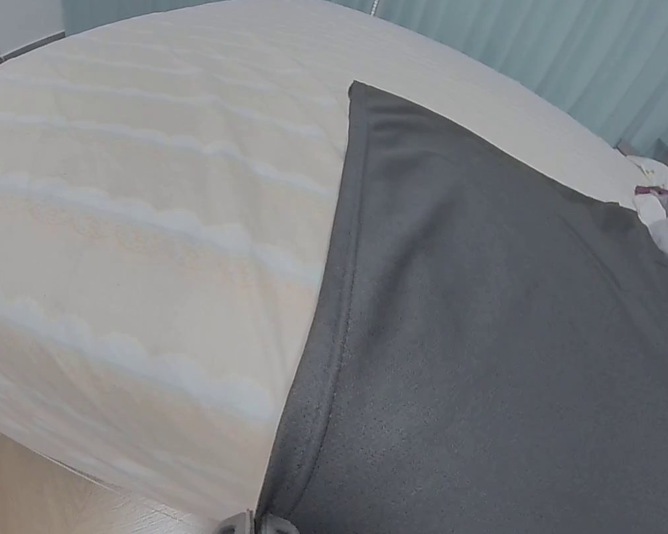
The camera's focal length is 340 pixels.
(1) So how far away from us is point (428, 332) in this picture?
Solution: 17.3cm or so.
(2) Estimate the distance between the camera and point (290, 242).
Solution: Looks like 19.2cm.
(3) Quick one: depth of point (433, 105)?
Solution: The depth is 46.6cm.
(4) How far are point (93, 110) and point (290, 242) from each other?
Solution: About 20.7cm, straight-line.
(5) Please report the distance between the lens and point (529, 501).
Solution: About 13.6cm from the camera.
(6) Estimate the camera's range to point (93, 110).
Solution: Depth: 23.2cm.
(7) Check which of point (373, 212) and point (96, 523) is farther from the camera.
Solution: It's point (96, 523).
(8) Estimate the true distance between point (529, 501) and point (428, 332).
Solution: Looks like 9.9cm.
